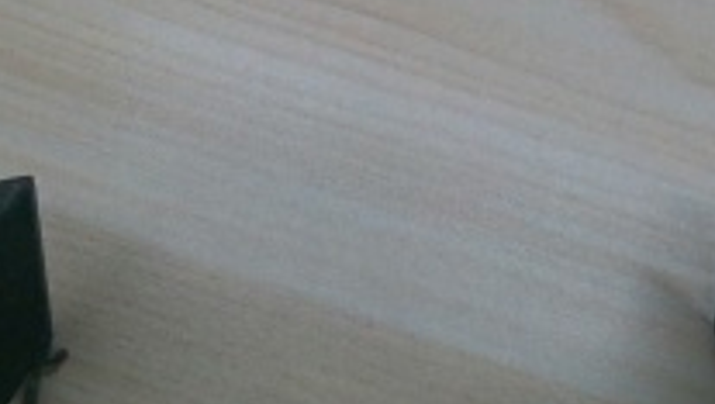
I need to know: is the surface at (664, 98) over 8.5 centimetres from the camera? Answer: Yes.
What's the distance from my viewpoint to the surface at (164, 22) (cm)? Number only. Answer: 11.9
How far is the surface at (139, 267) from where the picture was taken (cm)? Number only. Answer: 10.2
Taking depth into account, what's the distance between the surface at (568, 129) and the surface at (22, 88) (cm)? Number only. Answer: 8.4
